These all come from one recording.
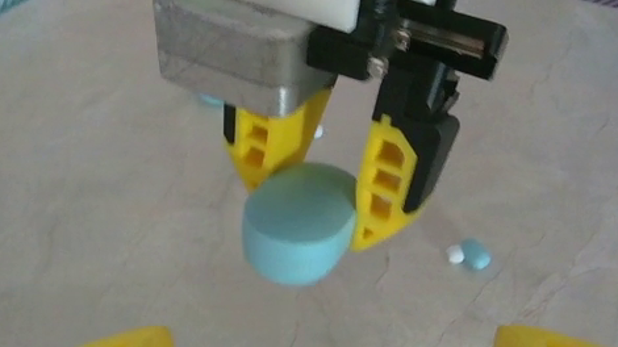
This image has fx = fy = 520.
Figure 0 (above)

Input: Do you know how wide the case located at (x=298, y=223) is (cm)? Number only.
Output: 4.2
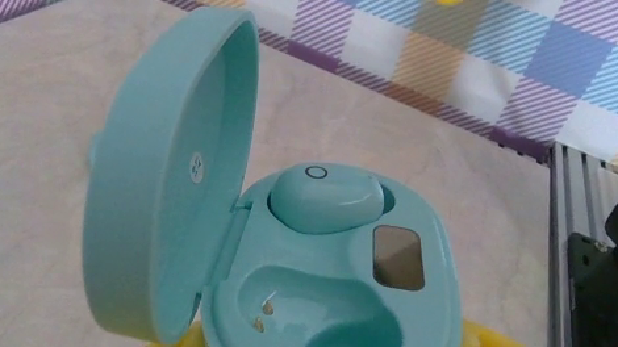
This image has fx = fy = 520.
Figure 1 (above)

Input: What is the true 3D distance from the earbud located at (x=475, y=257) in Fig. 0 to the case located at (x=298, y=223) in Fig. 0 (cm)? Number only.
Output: 18.1
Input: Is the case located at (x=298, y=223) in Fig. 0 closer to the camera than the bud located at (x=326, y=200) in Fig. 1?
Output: No
